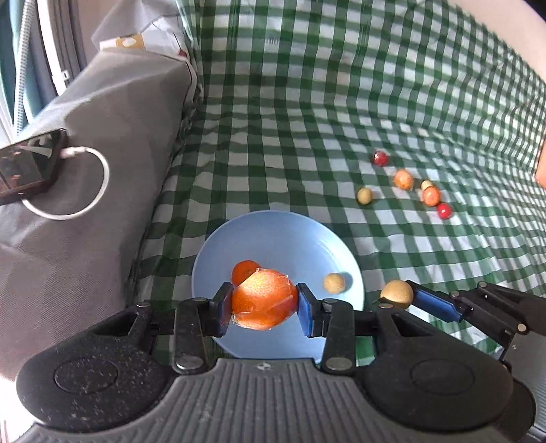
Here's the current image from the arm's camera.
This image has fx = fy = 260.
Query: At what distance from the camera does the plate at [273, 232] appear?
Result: approximately 0.33m
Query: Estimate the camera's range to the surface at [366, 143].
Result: approximately 0.51m
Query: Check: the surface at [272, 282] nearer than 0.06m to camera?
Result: no
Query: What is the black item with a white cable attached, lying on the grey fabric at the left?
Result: It looks like a phone or similar device with a dark, glossy screen.
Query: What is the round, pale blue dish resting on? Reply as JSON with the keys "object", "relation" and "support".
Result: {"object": "pale blue dish", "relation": "on", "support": "green and white checked cloth"}
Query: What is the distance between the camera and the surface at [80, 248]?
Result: approximately 0.17m
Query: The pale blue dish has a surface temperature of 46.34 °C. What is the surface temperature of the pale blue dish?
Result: The surface temperature of the pale blue dish is 46.34 °C.
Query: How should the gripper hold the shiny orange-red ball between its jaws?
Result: Hold it with gentle, even pressure from both sides so it is neither squashed nor allowed to slip out.
